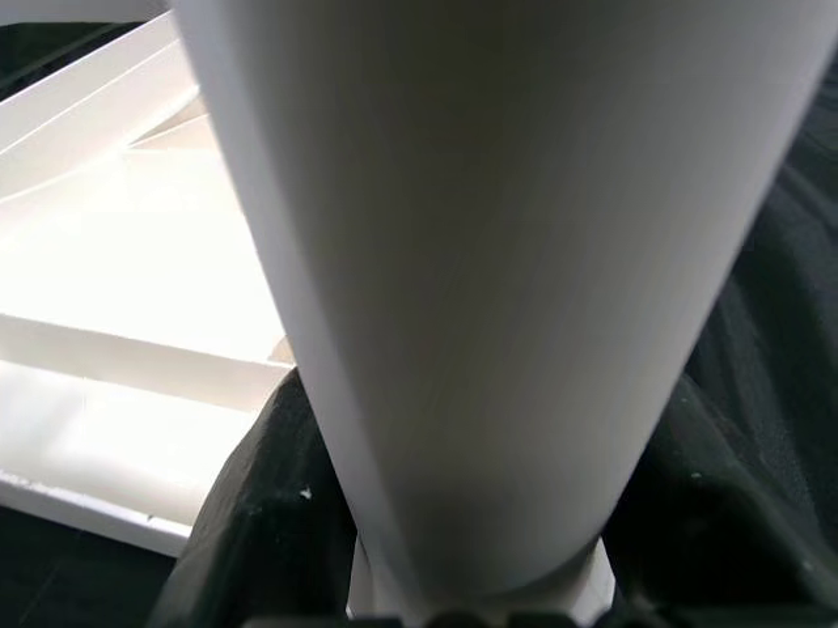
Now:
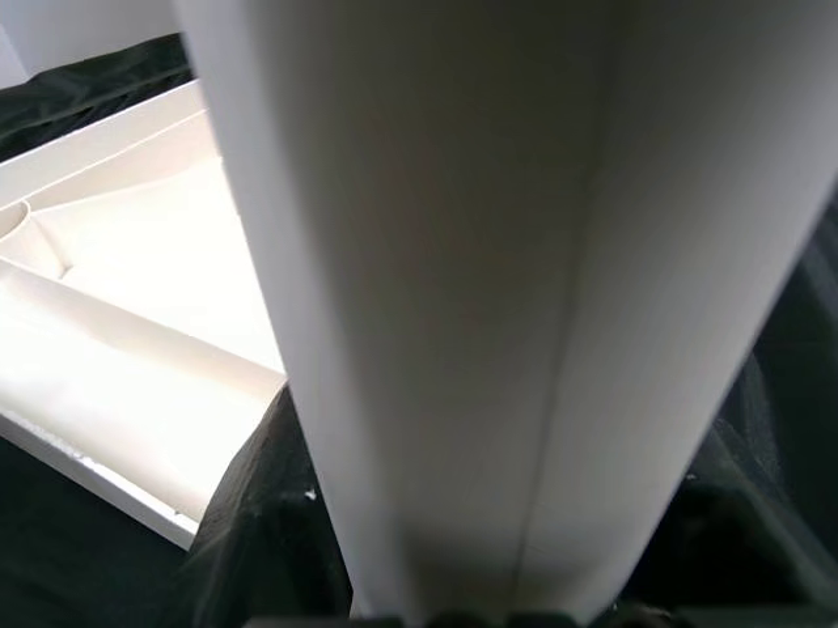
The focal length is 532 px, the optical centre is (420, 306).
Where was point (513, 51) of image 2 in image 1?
out of view
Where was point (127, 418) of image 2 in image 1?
[141, 446]
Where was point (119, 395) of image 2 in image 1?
[120, 425]
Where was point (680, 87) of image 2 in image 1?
out of view
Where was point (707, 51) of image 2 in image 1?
out of view
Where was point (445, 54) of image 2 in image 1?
out of view
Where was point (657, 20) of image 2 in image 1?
out of view
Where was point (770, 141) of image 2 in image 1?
out of view
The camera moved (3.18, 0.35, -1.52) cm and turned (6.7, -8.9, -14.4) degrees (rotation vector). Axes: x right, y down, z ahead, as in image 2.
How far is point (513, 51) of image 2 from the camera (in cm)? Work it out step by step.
Same point in image 1: out of view, so can't triangulate
Depth by eye ≈ 3.8 cm
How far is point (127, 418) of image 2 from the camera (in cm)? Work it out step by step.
Same point in image 1: (141, 446)
Lens distortion: small
Without the rotation = (141, 446) rotated by (-6.7, 8.9, 14.4) degrees = (200, 440)
Shift in x = 200 - 127 = 73 px
Pixels from centre = 200 - 420 = -220 px
Depth = (focal length * move right - pixels from centre * move ahead) / shift = (532 * 3.18 - (-220) * (-1.52)) / 73 = (1691.76 - 334.4) / 73 = 1357.36 / 73 = 18.6 cm
